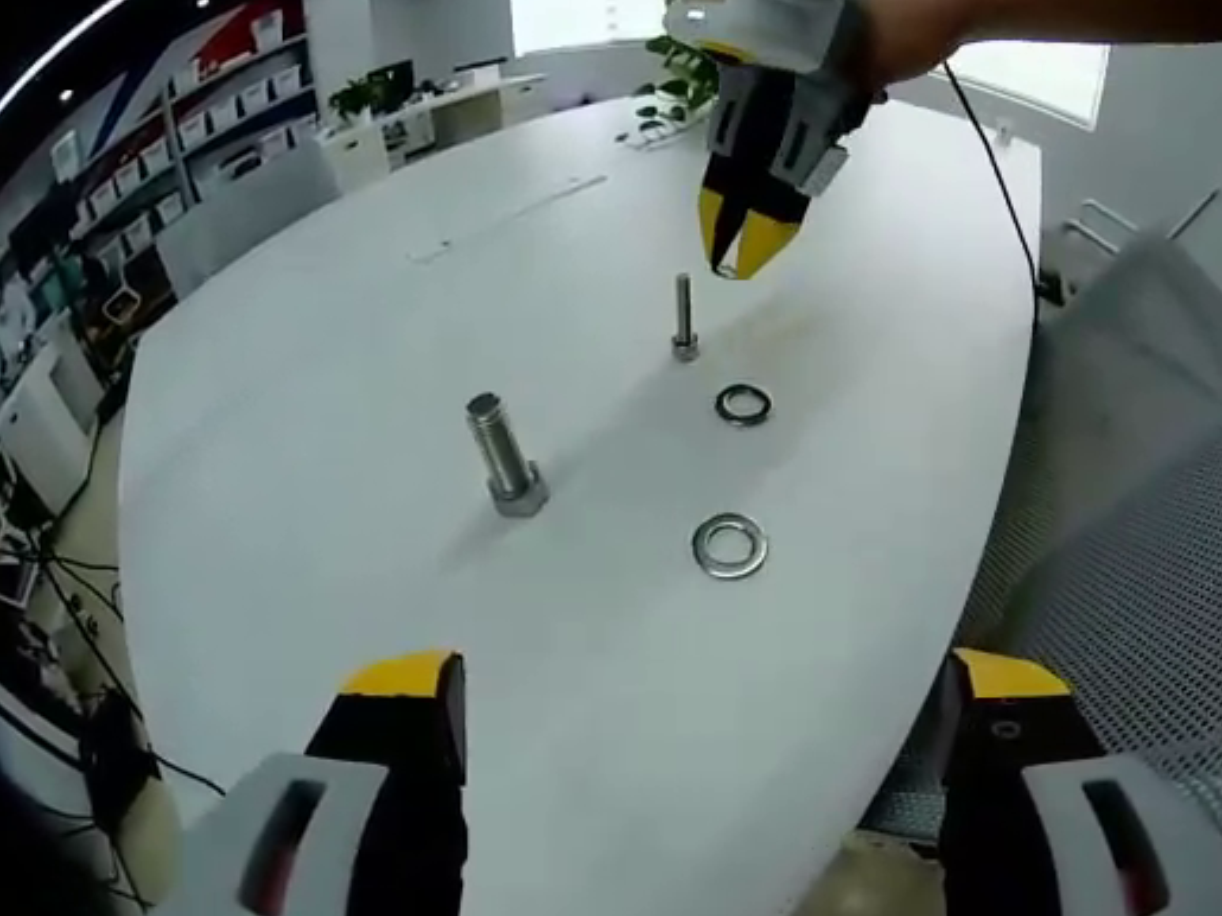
- From where this photo was taken, how far away is the large bolt at (516, 485)? Answer in a sentence.
- The photo places the large bolt at (516, 485) at a depth of 243 millimeters.
- Is the small washer at (722, 525)'s width bigger than 20 millimeters? Answer yes or no.
- yes
- Please tell me the depth of the small washer at (722, 525) as seen from the camera. Answer in a sentence.
- In this image, the depth of the small washer at (722, 525) is roughly 248 millimeters.
